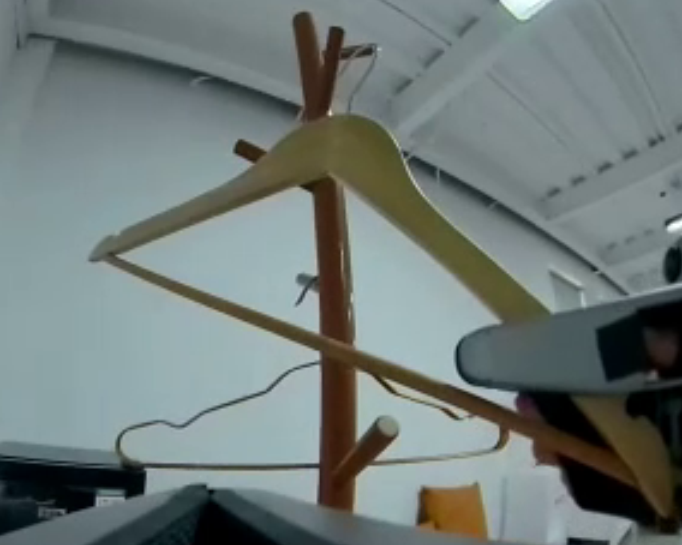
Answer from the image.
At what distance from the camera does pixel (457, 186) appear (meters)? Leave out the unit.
2.74
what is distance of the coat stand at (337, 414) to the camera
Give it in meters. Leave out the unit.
0.31
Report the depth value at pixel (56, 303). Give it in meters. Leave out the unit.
0.93
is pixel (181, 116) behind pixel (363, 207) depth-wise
no
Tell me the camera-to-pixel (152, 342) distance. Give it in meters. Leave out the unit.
1.11
